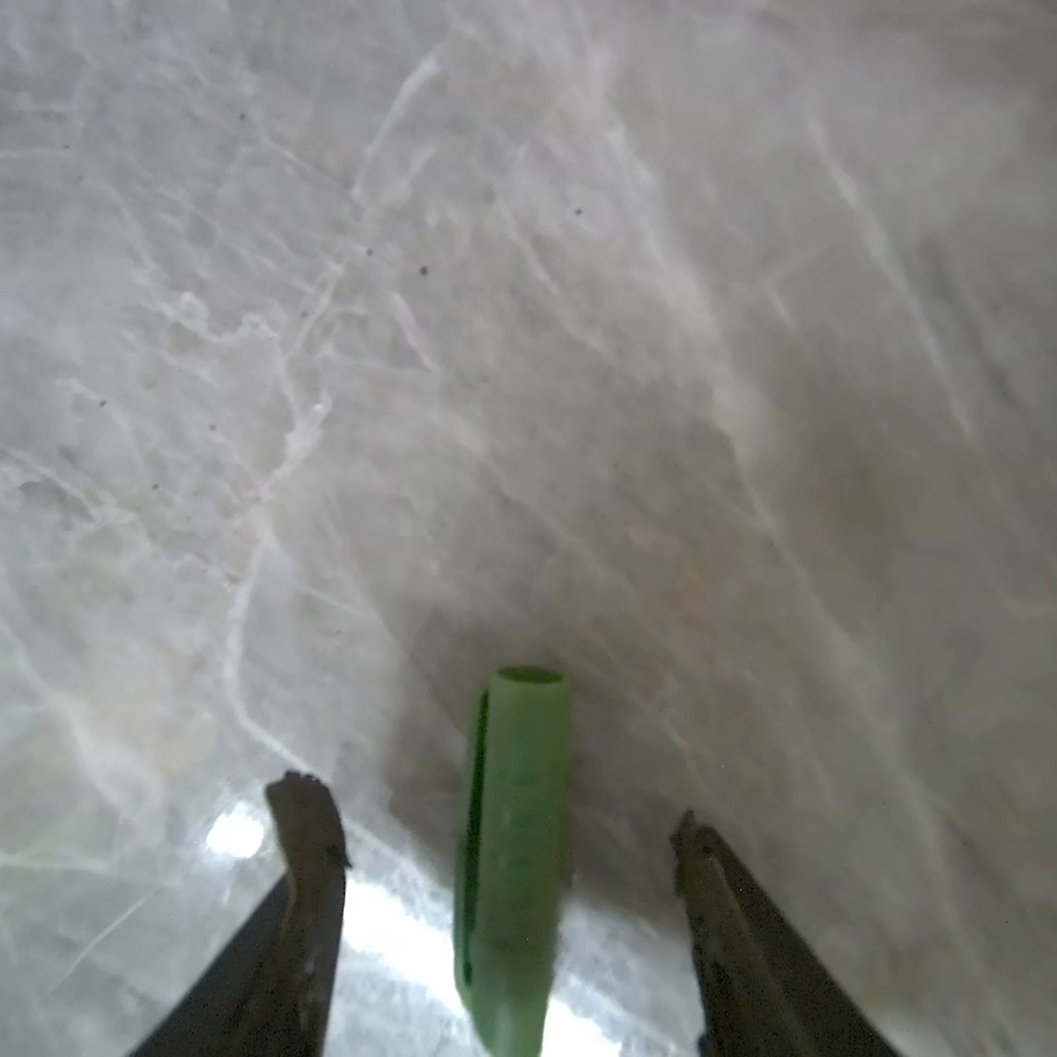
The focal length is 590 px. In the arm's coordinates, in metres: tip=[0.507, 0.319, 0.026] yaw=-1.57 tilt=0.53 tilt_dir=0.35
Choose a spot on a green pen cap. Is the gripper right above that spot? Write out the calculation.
Green pen cap: at (518, 739)
Spot straight below the gripper: (502, 863)
Gap right in the image ≈ 0.003 m
Gap up in the image ≈ 0.018 m
Image right, in the arm's axes = (cos(yaw), sin(yaw)) = (cos(-1.57), sin(-1.57)) = (0.001, -1.000)
Image up, in the arm's axes = (-sin(yaw), cos(yaw)) = (1.000, 0.001)
Move = gap right × image right + gap up × image up = 0.003 × (0.001, -1.000) + 0.018 × (1.000, 0.001) = (0.018, -0.003) m
New position = tip + move = (0.507, 0.319) + (0.018, -0.003) = (0.525, 0.316) m
Length of the move = √(0.018² + (-0.003)²) = 0.018 m
Lined up (within 0.02 m)? 0.018 < 0.02, so yes
